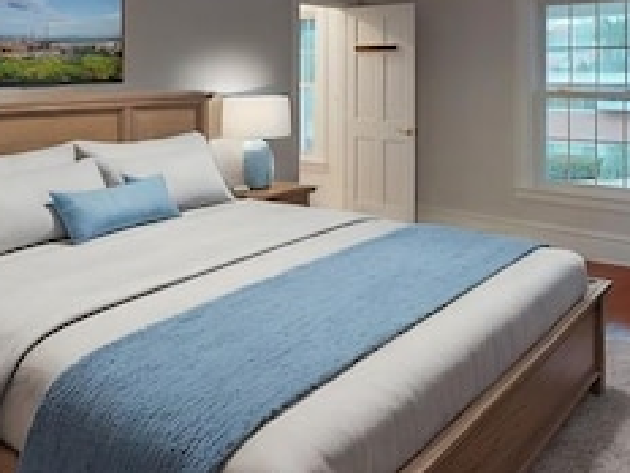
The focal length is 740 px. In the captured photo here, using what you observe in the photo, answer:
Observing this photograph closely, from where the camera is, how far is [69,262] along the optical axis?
278 centimetres

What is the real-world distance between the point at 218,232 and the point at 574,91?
3186mm

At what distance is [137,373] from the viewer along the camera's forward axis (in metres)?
1.87

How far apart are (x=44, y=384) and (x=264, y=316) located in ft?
2.14

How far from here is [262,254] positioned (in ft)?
9.89

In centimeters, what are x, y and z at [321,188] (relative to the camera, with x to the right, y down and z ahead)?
(4, -45, 672)

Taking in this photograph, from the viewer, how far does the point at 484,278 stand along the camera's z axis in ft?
8.97

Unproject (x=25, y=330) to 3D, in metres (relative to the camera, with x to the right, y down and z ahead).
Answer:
(-0.83, 0.26, 2.12)

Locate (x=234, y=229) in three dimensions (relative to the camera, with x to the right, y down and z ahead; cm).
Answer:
(-37, -4, 338)

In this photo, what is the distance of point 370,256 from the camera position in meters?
2.96

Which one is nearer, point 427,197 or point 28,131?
point 28,131

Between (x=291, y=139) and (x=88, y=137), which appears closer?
(x=88, y=137)

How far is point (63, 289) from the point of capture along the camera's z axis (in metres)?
2.45

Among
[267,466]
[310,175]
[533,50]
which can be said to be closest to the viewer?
[267,466]

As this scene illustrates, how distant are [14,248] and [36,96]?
119cm

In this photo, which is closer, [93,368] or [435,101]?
[93,368]

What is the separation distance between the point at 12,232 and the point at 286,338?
146cm

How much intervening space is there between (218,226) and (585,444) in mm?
1703

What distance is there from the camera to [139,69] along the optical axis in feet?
14.4

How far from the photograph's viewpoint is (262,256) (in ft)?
9.76

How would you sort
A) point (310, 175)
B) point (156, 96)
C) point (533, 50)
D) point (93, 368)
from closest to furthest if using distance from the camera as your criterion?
point (93, 368) → point (156, 96) → point (533, 50) → point (310, 175)

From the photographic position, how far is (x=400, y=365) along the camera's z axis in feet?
6.70

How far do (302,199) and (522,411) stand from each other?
2629mm
